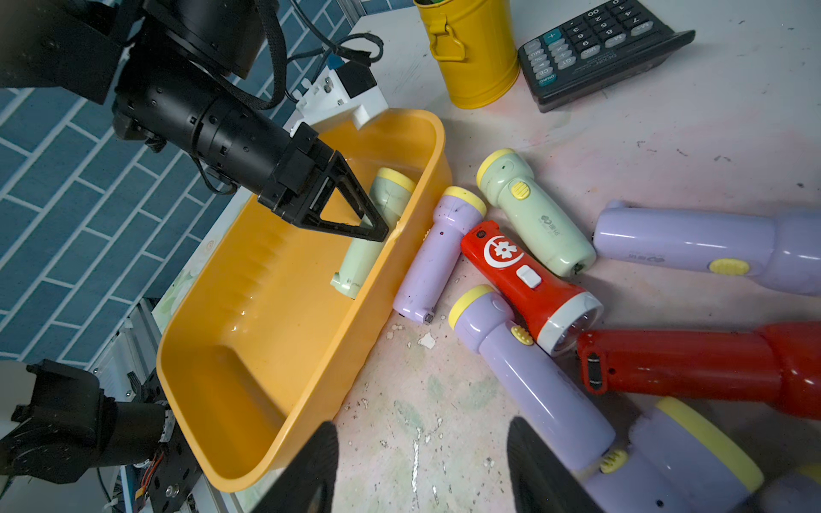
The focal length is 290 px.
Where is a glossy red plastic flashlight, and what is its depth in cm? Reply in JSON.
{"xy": [557, 307], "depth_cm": 19.2}
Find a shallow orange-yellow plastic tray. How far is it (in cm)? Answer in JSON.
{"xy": [266, 346], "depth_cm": 35.7}
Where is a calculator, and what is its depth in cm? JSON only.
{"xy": [614, 41], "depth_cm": 28.2}
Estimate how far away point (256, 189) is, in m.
0.22
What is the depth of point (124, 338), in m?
0.52
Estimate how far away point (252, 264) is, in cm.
38.7
